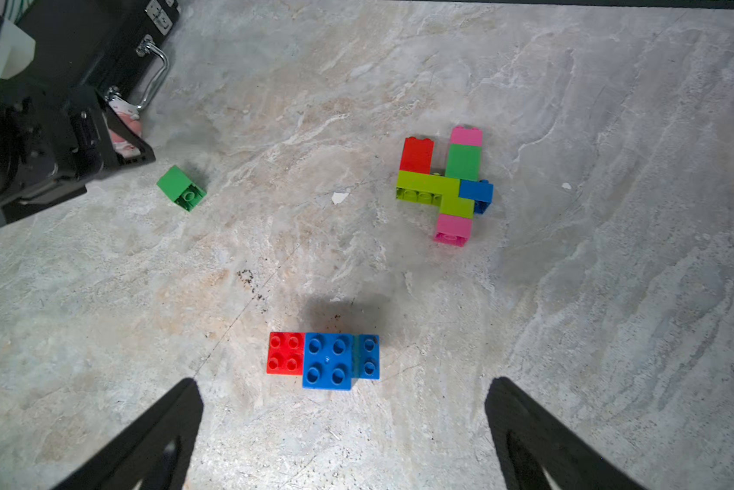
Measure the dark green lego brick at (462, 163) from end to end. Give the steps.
Physical size ≈ 3.8 cm
Edge pixels: (461, 179), (465, 145)
Size in the image = √((465 − 461)² + (179 − 145)²) = 34 px
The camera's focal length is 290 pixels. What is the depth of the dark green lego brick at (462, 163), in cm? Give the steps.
Distance = focal length × physical size ÷ size in the image = 290 × 3.8 ÷ 34 = 32.4 cm
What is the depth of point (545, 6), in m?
0.413
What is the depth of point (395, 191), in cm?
35.1
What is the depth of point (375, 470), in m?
0.265
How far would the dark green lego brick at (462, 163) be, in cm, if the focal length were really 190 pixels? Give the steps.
Distance = focal length × physical size ÷ size in the image = 190 × 3.8 ÷ 34 = 21.2 cm
